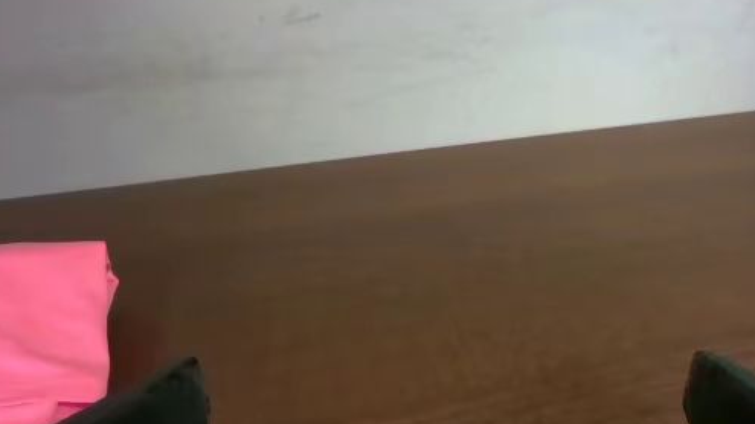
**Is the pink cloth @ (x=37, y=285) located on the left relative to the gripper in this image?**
yes

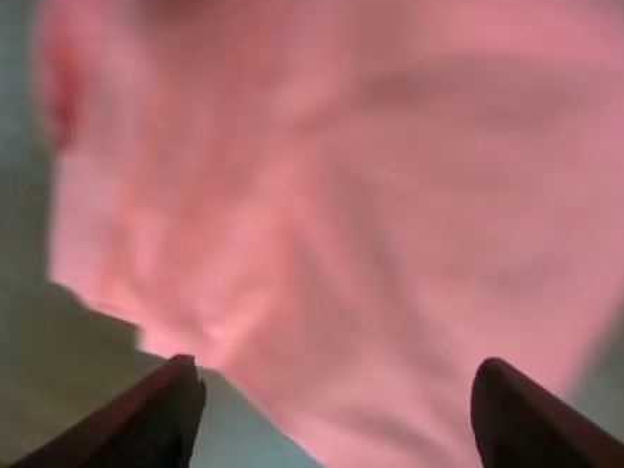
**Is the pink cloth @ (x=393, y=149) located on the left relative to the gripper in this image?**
no

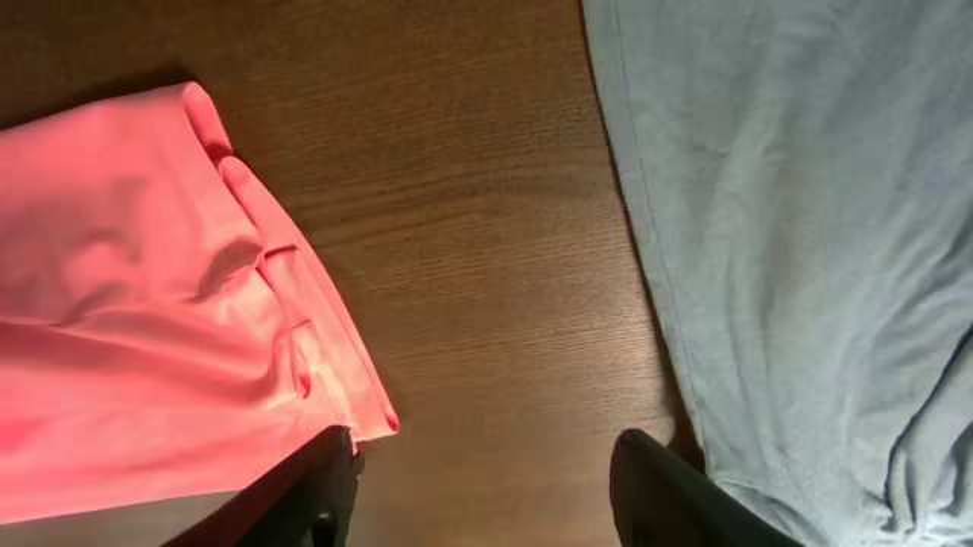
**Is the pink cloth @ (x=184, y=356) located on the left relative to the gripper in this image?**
yes

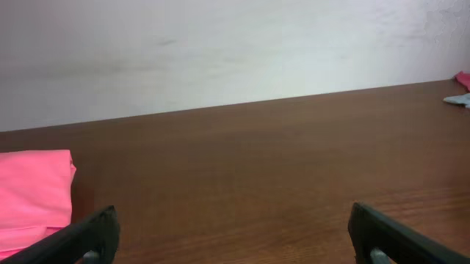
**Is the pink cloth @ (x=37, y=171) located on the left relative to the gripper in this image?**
yes

